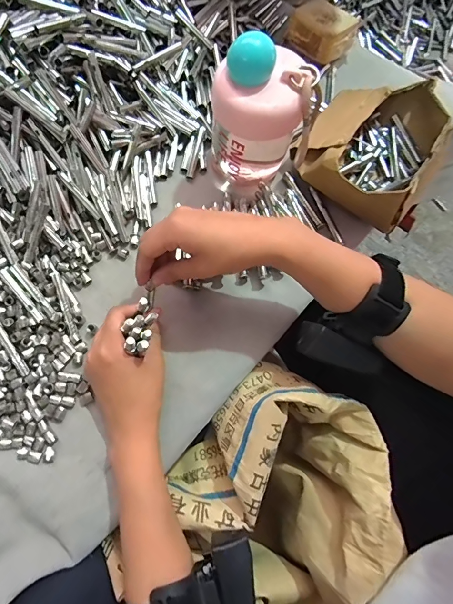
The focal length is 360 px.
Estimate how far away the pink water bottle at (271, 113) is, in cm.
37.1
